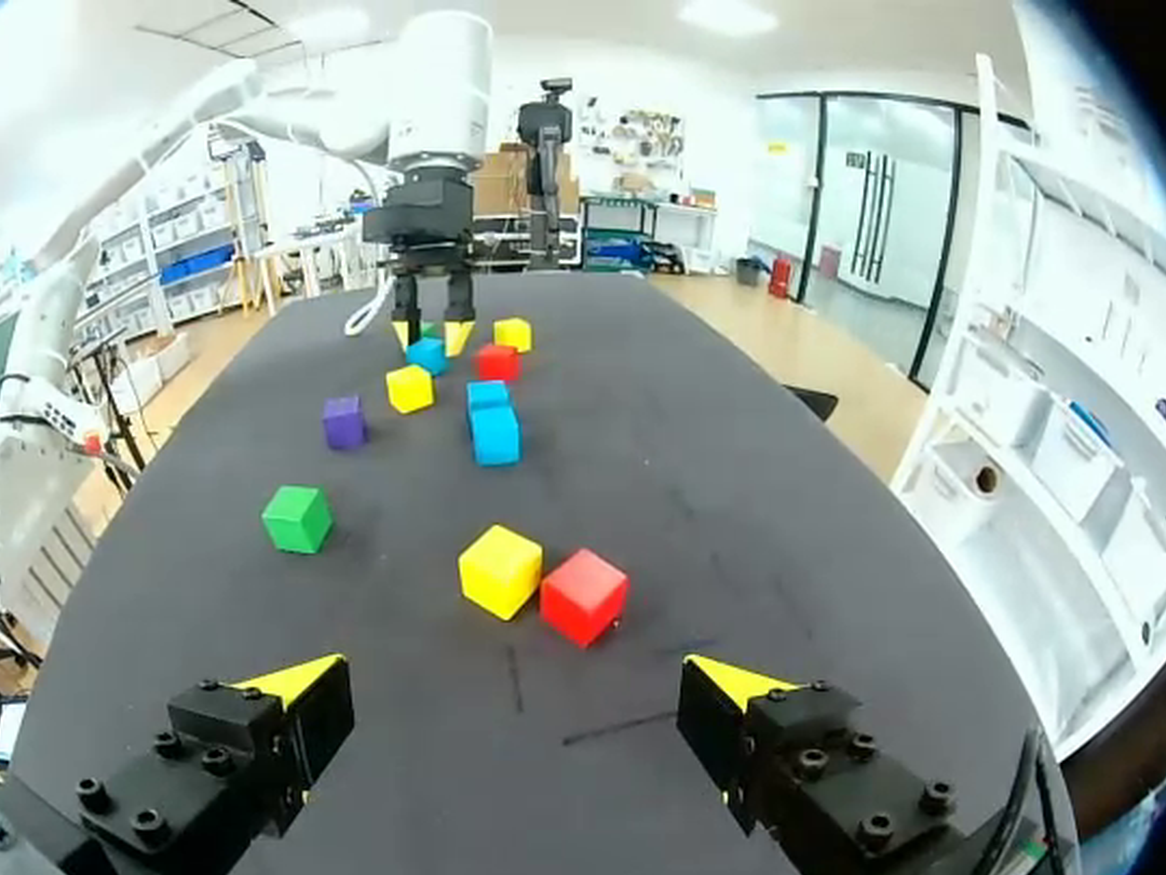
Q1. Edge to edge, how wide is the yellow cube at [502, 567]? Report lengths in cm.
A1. Around 4 cm across.

